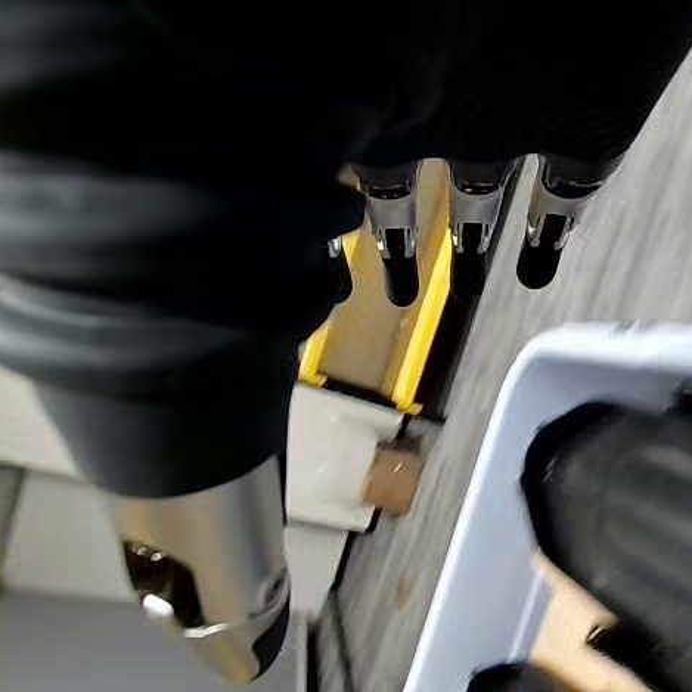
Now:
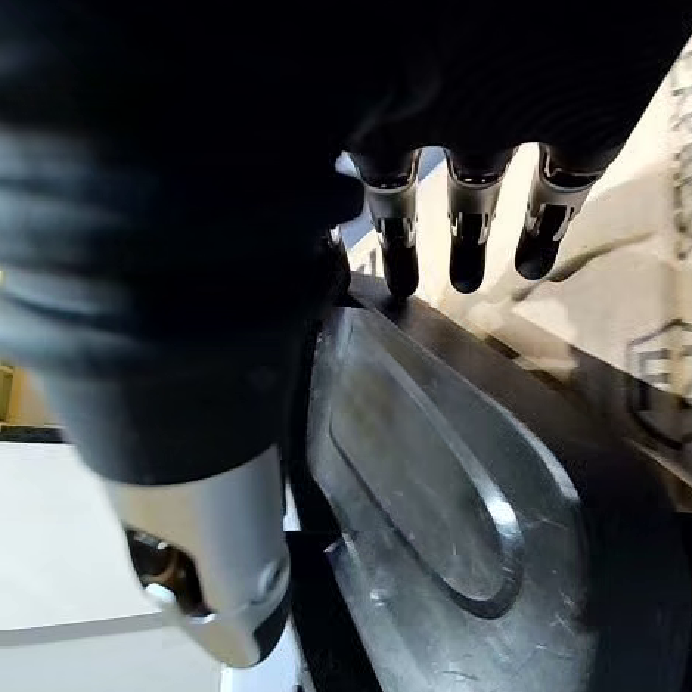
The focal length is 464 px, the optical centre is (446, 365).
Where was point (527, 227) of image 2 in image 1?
moved
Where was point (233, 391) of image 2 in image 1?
on the gripper
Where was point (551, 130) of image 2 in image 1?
on the gripper
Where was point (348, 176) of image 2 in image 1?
on the gripper
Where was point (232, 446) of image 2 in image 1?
on the gripper
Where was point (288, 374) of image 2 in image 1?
on the gripper
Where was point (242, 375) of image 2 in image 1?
on the gripper
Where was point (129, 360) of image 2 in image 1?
on the gripper
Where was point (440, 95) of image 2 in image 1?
on the gripper
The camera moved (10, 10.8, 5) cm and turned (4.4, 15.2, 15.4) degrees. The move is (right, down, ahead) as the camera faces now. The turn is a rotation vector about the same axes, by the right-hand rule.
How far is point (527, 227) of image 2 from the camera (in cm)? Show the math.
In image 1: it moved, so can't triangulate
Estimated depth: about 14.1 cm
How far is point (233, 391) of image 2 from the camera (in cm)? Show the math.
In image 1: it moves with the camera, so can't triangulate
Estimated depth: about 7.5 cm
